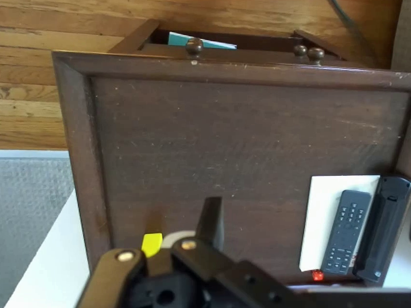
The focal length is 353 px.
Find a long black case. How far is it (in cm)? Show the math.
Pixel: (384, 228)
Endpoints: (367, 224), (399, 234)
Size in the image = sqrt((399 - 367)^2 + (234 - 224)^2) = 34 px
Actual size: about 4.9 cm
Depth = focal length * actual size / size in the image = 353 * 4.9 / 34 = 50.9 cm
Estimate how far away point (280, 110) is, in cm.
47.4
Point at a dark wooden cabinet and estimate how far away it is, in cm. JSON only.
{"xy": [237, 152], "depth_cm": 49.9}
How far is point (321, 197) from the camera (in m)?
0.538
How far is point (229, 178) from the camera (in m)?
0.516
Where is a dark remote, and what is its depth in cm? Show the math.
Pixel: (346, 233)
Endpoints: (331, 229), (361, 237)
Size in the image = sqrt((361 - 331)^2 + (237 - 229)^2) = 31 px
Actual size: about 4.9 cm
Depth = focal length * actual size / size in the image = 353 * 4.9 / 31 = 55.8 cm
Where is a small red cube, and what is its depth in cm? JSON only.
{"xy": [318, 275], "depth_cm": 60.4}
